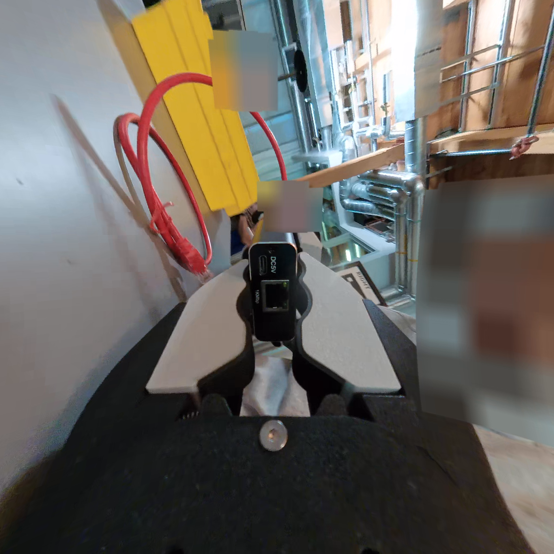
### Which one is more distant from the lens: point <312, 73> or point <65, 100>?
Point <312, 73>

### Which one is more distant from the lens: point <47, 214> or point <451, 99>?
Point <451, 99>

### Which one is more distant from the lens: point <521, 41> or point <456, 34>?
Point <456, 34>

